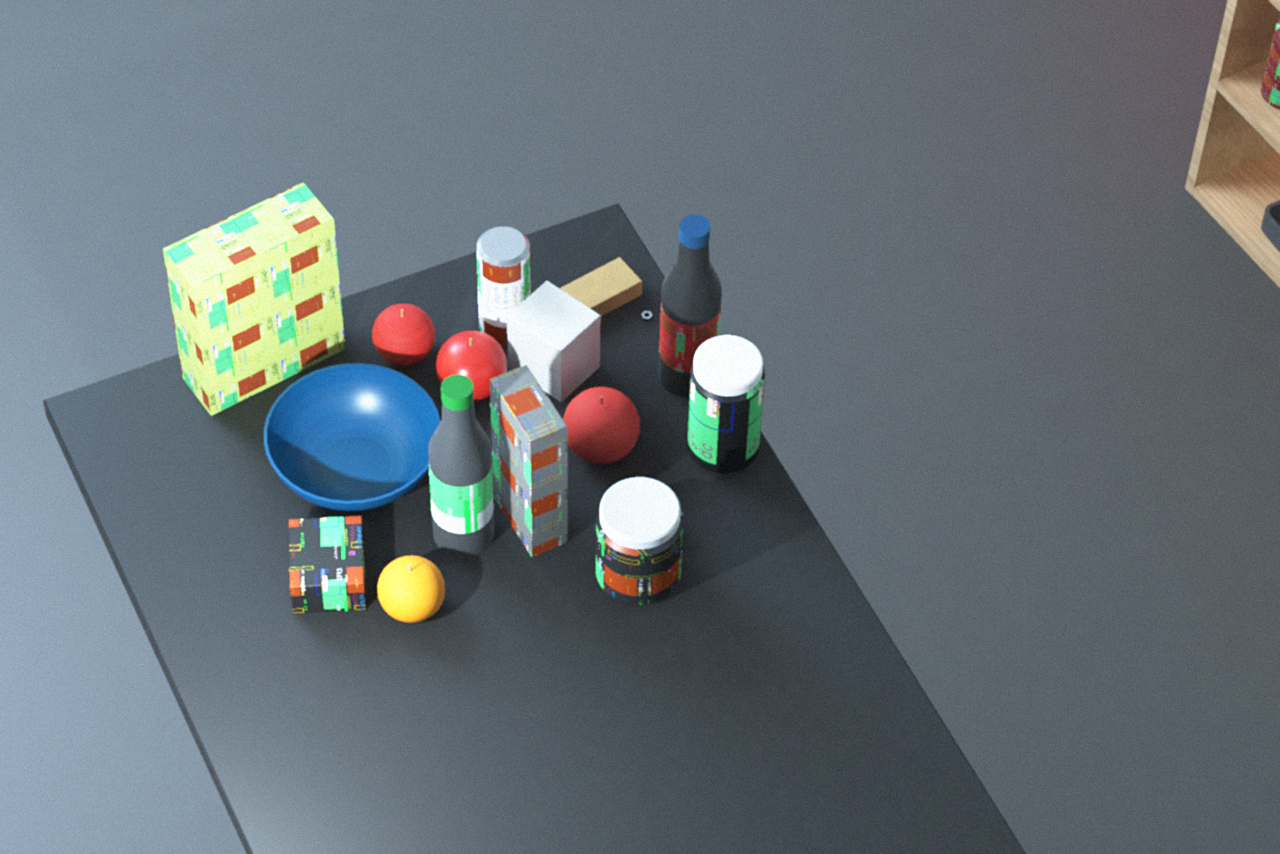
In this image, the depth of the bottle at (x=688, y=305) is roughly 3.15 meters.
The distance between the lens and the point at (x=315, y=408) is 3.21 meters.
From the lens, the box at (x=327, y=564) is about 3.07 meters away.
